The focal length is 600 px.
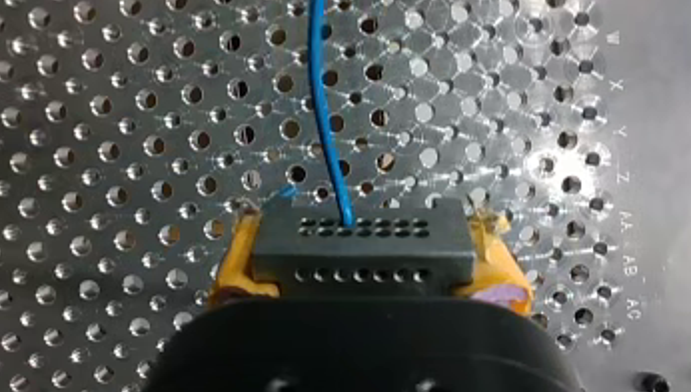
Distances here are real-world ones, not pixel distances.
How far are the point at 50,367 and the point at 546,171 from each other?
0.24 metres

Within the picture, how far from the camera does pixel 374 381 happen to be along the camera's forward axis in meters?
0.07

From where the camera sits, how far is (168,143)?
0.27 meters

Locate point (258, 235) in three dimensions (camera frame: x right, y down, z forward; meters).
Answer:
(-0.017, 0.008, 0.119)

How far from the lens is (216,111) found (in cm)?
26.6

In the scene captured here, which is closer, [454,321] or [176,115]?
[454,321]

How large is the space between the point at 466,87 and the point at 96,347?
0.669 feet

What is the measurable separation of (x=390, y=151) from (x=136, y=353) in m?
0.15

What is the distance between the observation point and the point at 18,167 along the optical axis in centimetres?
27.1

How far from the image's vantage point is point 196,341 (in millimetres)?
82

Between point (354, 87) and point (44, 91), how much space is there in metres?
0.14

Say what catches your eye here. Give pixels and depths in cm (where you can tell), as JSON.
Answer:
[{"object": "blue cable", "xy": [316, 85]}, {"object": "dark connector", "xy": [360, 251], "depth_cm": 11.2}, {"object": "perforated table", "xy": [90, 103], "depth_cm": 26.6}]

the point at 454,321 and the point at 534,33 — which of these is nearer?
the point at 454,321

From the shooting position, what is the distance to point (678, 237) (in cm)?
26.4

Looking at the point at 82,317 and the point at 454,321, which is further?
the point at 82,317

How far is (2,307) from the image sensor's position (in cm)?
27.8

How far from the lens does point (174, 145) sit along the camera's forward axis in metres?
0.27

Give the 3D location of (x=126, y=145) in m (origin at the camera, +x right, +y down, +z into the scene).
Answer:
(-0.096, -0.022, 0.267)
